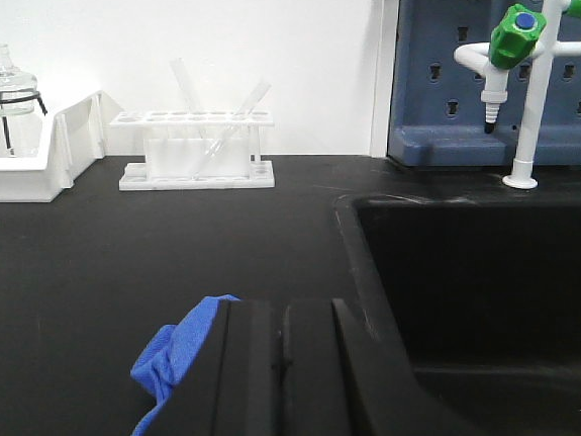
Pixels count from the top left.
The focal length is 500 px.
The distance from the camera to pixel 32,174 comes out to 63.1 cm.
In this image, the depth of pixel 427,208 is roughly 66.9 cm.
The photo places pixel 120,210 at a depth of 63.2 cm.
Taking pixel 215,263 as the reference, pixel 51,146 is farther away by 12.1 cm.
